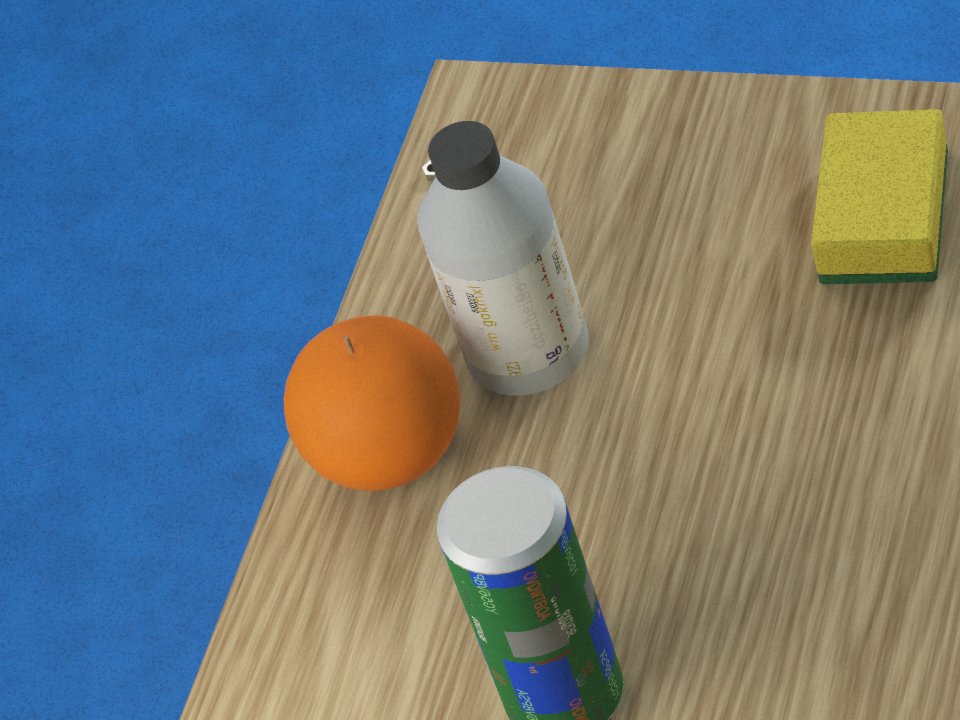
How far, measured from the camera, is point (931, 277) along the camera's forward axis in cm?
138.2

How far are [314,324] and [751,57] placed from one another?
423mm

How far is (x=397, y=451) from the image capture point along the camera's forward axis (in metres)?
1.333

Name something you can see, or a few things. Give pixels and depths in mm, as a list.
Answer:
- can (530, 596): 1184 mm
- sponge (880, 197): 1387 mm

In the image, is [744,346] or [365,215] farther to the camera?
[365,215]

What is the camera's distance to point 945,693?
124.2 centimetres

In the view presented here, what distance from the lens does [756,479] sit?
1.335 m

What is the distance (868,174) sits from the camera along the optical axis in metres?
1.398

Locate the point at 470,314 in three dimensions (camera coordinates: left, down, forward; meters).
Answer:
(0.004, -0.021, 1.358)

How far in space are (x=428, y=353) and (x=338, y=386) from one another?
0.149ft

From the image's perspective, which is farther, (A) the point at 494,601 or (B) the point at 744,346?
(B) the point at 744,346

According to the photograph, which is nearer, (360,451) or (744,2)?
(360,451)

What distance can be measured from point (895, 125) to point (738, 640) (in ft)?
0.924

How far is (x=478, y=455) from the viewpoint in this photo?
1.380 meters

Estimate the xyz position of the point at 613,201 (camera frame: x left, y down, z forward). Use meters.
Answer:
(-0.066, -0.078, 1.464)

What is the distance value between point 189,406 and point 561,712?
3.627 feet

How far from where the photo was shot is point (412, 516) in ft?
4.480

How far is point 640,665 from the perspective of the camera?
128.5 cm
